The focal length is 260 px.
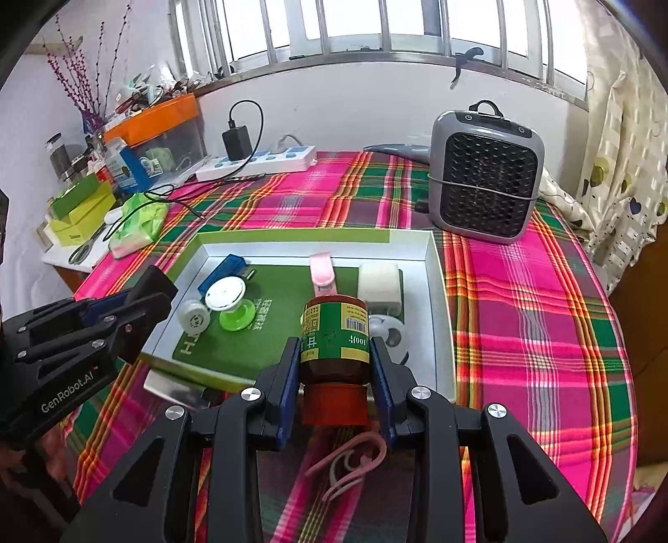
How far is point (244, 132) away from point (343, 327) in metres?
0.479

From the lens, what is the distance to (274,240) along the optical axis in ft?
0.791

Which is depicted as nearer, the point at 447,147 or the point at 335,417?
the point at 335,417

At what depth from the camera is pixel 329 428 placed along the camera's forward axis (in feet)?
0.465

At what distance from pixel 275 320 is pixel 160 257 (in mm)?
219

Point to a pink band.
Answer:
(350, 459)

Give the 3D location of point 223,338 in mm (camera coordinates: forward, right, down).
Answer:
(194, -90, 48)

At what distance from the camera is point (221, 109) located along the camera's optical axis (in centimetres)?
55.1

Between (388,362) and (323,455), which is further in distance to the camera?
(323,455)

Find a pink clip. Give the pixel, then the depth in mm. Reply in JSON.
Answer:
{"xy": [321, 274], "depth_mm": 199}

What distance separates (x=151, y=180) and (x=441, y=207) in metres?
0.719

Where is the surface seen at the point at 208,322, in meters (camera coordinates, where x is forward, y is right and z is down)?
(0.200, -0.106, 0.036)

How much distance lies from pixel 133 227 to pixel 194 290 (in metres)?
0.190

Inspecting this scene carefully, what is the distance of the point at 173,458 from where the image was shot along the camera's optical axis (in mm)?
45

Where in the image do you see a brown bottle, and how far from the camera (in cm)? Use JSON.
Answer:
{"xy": [336, 338], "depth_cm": 10.1}

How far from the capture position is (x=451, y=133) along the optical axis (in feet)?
0.600

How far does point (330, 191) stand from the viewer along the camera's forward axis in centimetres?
35.1

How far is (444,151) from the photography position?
19.8 centimetres

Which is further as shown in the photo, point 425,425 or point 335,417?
point 335,417

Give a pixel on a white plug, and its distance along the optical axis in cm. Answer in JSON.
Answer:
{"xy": [380, 284], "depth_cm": 19.2}

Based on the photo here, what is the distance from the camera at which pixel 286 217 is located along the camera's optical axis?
310 mm
